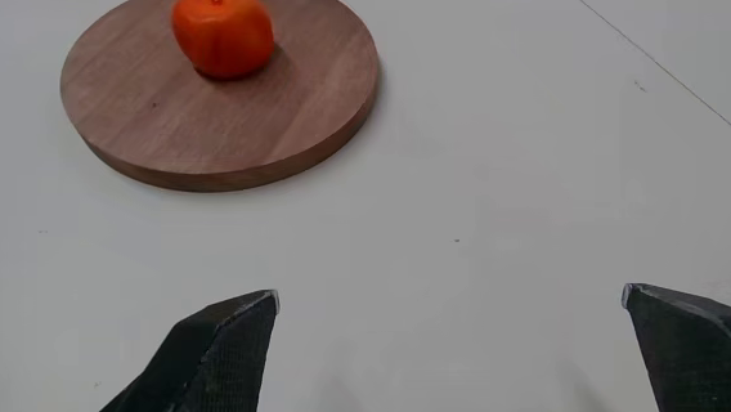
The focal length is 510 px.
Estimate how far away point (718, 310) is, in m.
0.08
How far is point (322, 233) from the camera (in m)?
0.20
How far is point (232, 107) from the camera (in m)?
0.22
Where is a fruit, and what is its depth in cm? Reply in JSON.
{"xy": [223, 28], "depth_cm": 20.4}
